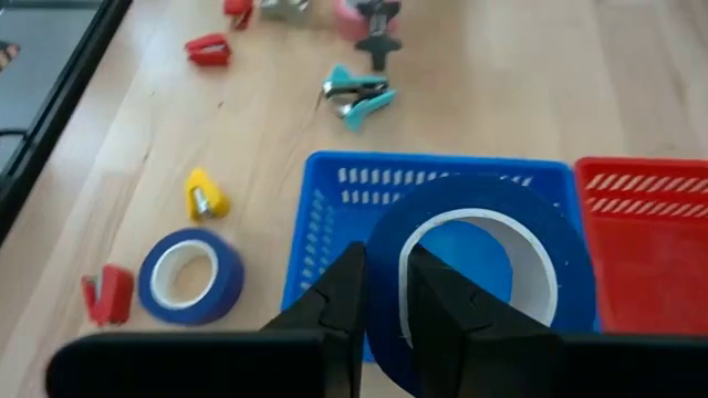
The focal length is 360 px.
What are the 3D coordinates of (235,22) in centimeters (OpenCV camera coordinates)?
(-11.5, -17.4, 35.1)

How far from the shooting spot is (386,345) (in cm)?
9.4

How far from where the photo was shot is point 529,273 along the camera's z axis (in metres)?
0.11

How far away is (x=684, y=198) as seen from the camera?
0.22 m

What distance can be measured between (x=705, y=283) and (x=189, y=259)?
334 millimetres

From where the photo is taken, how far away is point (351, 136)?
0.29 meters

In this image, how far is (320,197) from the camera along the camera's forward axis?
0.23 metres

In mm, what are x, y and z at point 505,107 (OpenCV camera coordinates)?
(123, -74, 288)

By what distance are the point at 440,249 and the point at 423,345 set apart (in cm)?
3.1

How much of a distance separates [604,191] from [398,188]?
0.410ft

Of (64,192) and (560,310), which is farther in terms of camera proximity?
(64,192)

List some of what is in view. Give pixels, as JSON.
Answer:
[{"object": "blue tape roll", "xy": [476, 275]}]

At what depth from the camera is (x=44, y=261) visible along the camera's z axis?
0.26m

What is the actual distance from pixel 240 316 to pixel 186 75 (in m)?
0.23

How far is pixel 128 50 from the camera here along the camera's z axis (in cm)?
35.3

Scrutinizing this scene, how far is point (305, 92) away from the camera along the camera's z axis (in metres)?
0.31

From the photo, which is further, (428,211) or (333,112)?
(333,112)

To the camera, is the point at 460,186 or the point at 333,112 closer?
the point at 460,186
